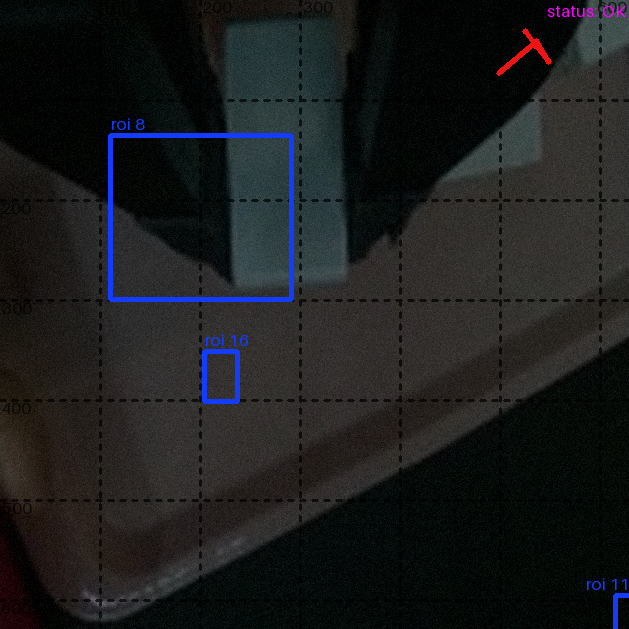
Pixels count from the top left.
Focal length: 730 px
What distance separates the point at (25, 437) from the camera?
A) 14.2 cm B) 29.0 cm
A
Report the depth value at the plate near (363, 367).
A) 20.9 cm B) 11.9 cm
A
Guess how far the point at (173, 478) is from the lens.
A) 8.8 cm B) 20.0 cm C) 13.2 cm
B
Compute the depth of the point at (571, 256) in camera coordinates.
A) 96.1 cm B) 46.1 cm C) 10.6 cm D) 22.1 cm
D
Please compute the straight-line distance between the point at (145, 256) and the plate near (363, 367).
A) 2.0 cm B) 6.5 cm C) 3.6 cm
B
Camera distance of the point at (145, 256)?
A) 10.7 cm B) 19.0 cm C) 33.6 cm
B
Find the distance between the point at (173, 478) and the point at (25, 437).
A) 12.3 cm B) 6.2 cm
B
